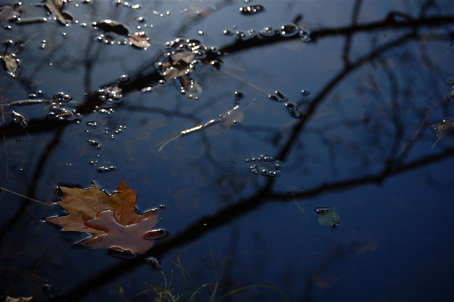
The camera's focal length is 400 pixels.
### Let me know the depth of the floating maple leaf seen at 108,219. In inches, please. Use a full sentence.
Along the camera's viewing axis, the floating maple leaf seen at 108,219 is 16.8 inches out.

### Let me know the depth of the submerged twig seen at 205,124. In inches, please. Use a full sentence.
Along the camera's viewing axis, the submerged twig seen at 205,124 is 20.0 inches out.

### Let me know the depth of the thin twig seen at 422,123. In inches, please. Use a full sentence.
Along the camera's viewing axis, the thin twig seen at 422,123 is 20.9 inches out.

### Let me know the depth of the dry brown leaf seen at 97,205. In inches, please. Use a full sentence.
Along the camera's viewing axis, the dry brown leaf seen at 97,205 is 17.3 inches out.

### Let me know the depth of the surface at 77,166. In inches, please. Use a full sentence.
Along the camera's viewing axis, the surface at 77,166 is 18.5 inches out.

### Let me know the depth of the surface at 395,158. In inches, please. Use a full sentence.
Along the camera's viewing axis, the surface at 395,158 is 19.9 inches out.

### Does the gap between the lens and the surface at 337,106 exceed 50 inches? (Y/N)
N

